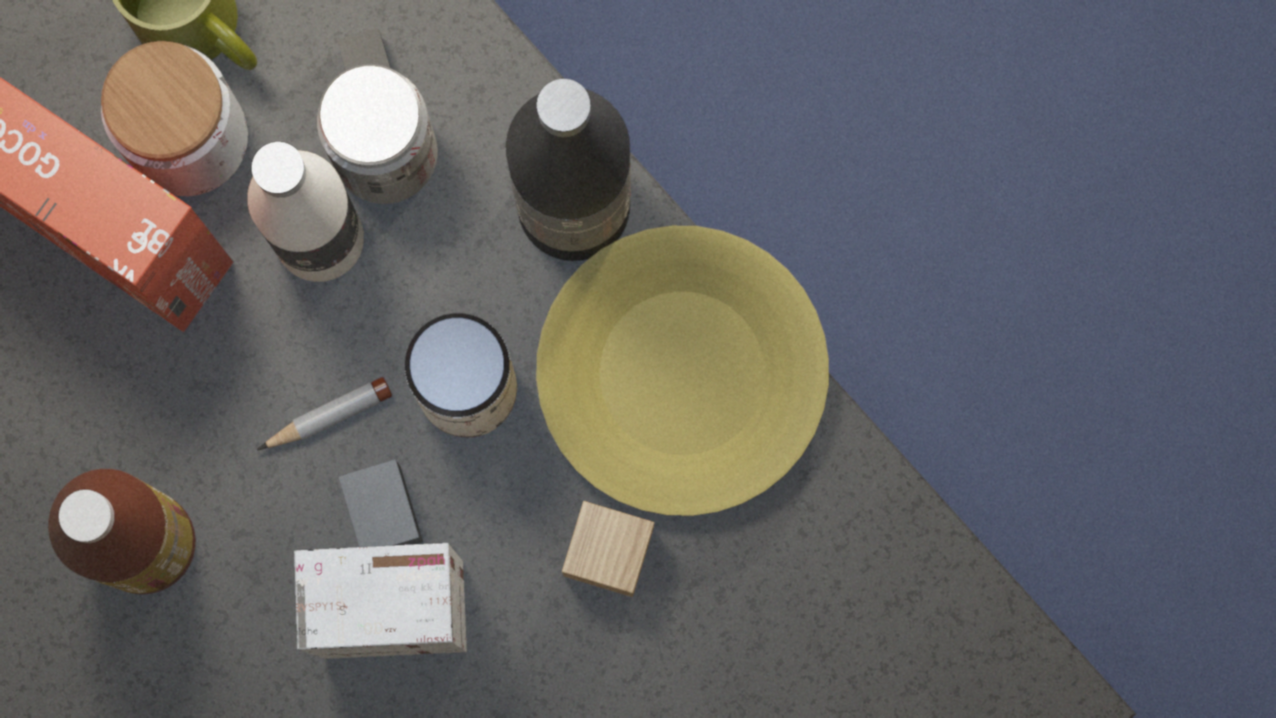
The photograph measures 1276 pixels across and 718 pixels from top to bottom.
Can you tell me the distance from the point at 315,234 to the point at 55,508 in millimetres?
231

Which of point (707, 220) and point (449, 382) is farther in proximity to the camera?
point (707, 220)

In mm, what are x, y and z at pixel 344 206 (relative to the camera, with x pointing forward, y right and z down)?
(1825, -184, -96)

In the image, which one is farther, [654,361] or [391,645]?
[654,361]

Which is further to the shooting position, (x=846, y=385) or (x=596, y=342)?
(x=846, y=385)

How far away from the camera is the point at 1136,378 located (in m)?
2.705

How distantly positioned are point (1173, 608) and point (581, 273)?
3.154 ft

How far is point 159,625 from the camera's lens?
1915 millimetres

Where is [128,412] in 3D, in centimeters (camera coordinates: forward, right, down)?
(193.5, -33.8, 3.5)

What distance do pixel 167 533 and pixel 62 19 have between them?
0.390 metres

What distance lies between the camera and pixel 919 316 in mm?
2713

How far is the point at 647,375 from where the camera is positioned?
193.5cm

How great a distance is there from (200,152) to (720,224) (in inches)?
36.86

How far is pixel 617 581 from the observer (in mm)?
1872

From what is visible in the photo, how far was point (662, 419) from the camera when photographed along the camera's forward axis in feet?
6.334

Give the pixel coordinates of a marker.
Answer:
(332, 413)

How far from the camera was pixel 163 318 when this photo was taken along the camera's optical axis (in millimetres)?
1940

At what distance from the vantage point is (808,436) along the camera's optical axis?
1911 millimetres
